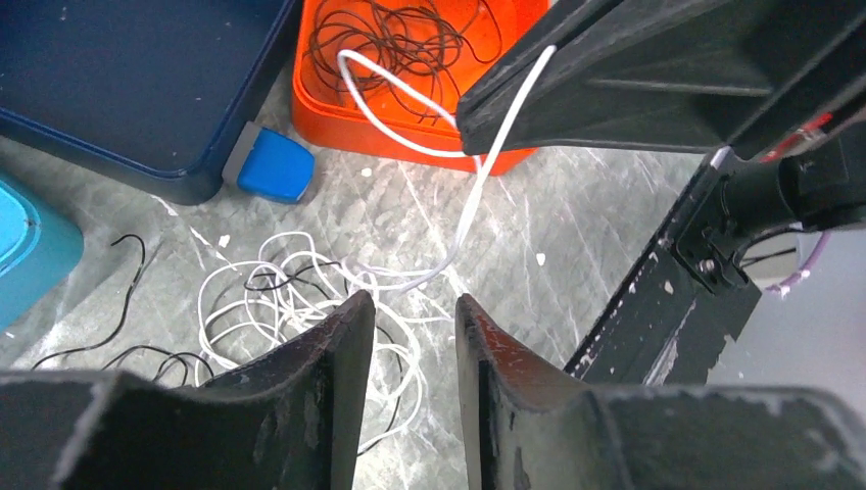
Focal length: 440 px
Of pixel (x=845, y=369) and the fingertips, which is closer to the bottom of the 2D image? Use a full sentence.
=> Pixel (x=845, y=369) is closer to the bottom edge than the fingertips.
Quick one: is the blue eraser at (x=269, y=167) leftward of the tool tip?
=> Yes.
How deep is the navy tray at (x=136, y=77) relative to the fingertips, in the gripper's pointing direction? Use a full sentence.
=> To be level with the navy tray at (x=136, y=77), the gripper must still advance 19.4 cm.
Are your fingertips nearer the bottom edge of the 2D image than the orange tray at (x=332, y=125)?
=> Yes.
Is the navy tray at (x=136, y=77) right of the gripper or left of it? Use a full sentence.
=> Relative to the gripper, the navy tray at (x=136, y=77) is on the left.
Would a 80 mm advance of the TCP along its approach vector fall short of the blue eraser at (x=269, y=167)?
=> Yes.
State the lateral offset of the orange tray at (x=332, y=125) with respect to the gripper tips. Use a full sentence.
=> Seen from the wrist camera, the orange tray at (x=332, y=125) is offset from the fingertips by 6.2 cm to the left.
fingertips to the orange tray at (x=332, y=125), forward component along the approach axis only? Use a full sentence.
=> In the gripper's forward direction, the gap from the tips to the orange tray at (x=332, y=125) measures 16.7 cm.
